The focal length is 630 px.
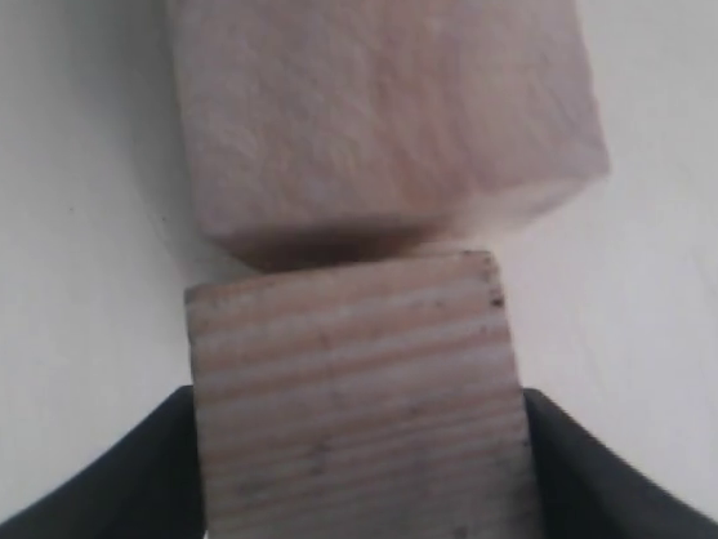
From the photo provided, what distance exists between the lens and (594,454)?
0.305ft

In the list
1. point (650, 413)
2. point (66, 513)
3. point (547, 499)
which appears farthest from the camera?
point (650, 413)

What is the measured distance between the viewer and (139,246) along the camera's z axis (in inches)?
5.97

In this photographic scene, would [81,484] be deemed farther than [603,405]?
No

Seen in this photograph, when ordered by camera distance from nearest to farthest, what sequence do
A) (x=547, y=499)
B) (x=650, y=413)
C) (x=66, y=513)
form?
1. (x=66, y=513)
2. (x=547, y=499)
3. (x=650, y=413)

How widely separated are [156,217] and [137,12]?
0.052 m

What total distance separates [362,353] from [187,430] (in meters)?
0.031

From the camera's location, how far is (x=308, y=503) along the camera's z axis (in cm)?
9.0

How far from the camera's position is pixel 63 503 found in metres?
0.079

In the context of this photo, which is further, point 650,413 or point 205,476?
point 650,413

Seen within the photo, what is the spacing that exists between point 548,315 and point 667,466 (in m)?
0.041

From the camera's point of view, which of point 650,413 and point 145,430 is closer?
point 145,430

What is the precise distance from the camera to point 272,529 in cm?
8.9

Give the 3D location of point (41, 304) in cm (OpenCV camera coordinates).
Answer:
(-7.5, 0.8, 15.1)

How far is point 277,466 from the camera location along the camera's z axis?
0.090 metres

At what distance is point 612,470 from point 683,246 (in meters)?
0.078

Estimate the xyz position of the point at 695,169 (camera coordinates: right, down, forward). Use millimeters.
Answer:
(78, -23, 149)

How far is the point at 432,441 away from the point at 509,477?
0.042 ft

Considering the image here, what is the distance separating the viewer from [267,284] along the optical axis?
0.307 feet

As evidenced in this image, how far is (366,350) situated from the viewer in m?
0.094

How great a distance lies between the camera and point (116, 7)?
15.8 cm

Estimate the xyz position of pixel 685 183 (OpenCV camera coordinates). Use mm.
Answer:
(75, -20, 148)
